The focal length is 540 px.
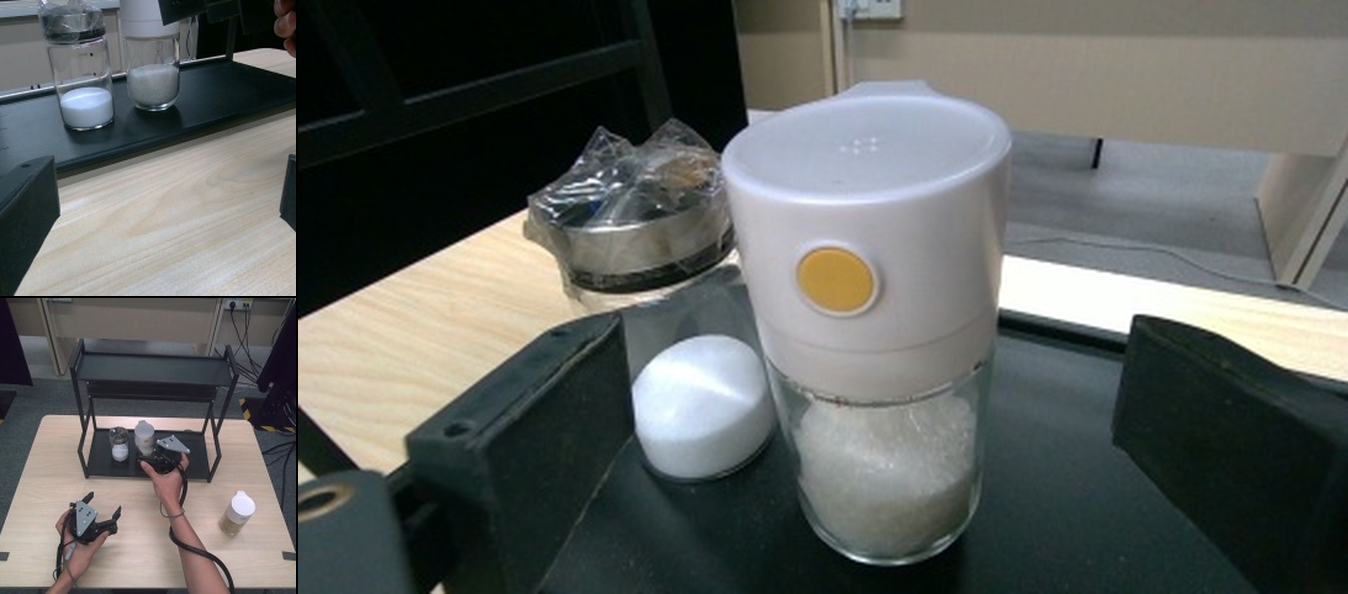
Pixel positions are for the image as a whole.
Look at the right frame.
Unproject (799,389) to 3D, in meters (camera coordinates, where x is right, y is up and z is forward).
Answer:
(-0.005, -0.021, 0.126)

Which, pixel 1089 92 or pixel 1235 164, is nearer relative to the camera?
pixel 1089 92

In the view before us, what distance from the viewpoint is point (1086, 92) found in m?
1.30

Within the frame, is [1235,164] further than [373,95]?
Yes

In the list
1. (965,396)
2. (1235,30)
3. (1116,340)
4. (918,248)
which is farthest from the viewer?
(1235,30)

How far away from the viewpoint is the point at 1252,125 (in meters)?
1.18

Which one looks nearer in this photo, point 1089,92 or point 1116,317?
point 1116,317

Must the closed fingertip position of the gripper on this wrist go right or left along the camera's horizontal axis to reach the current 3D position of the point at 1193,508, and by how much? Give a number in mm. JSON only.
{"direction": "right", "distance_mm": 45}

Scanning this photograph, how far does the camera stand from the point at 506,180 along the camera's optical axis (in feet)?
3.13

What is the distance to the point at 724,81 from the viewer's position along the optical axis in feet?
4.01

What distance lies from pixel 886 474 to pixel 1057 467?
9.2cm

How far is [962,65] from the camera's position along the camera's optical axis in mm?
1397

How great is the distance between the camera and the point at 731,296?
0.557 ft

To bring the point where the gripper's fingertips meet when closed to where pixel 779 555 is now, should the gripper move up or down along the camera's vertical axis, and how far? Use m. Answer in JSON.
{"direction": "down", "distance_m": 0.076}

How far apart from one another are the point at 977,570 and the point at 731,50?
126.2cm

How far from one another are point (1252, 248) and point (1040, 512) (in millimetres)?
1739

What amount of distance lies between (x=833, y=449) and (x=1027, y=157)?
7.255 feet

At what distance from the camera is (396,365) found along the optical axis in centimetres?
29.1

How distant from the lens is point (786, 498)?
19.4cm

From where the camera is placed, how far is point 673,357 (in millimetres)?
164

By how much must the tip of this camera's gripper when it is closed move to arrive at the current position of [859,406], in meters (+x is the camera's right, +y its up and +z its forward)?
(-0.001, -0.016, 0.008)

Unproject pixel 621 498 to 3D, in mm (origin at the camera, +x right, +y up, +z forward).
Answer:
(-74, -74, 198)

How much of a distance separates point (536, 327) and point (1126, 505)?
0.30 metres

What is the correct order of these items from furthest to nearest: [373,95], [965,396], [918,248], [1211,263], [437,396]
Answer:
[1211,263] → [437,396] → [373,95] → [965,396] → [918,248]

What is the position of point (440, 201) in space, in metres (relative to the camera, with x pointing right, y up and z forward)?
(-0.618, 0.158, 0.864)

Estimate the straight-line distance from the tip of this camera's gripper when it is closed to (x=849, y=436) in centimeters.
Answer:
2.9
